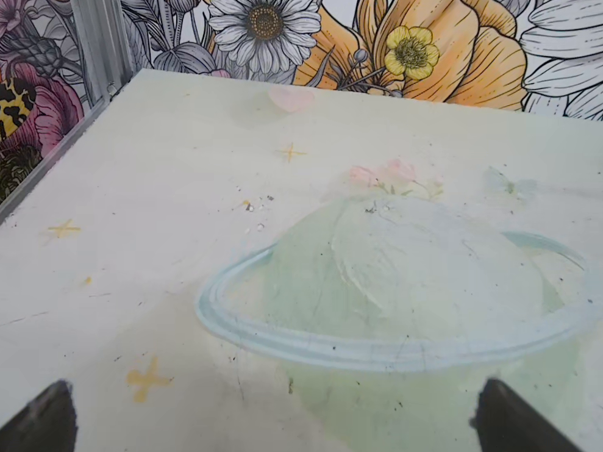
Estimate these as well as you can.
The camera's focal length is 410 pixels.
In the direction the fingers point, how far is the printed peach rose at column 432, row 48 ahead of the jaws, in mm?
396
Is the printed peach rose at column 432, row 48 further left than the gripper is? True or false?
false
